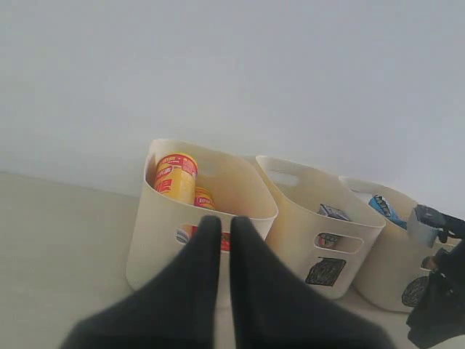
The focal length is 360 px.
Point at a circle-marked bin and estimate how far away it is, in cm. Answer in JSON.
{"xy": [299, 187], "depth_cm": 74.1}
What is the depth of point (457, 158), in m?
0.785
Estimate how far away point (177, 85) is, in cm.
63.2
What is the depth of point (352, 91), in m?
0.686
